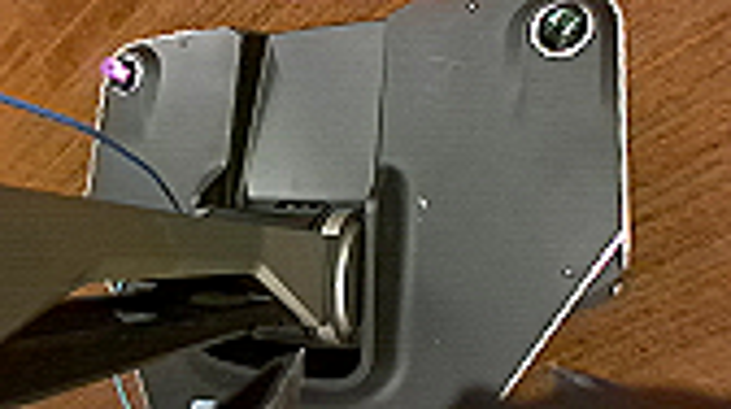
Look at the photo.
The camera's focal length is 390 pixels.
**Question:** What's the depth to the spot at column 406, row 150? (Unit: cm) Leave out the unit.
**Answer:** 40.1

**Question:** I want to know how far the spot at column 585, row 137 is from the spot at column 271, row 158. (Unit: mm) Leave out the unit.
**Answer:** 341

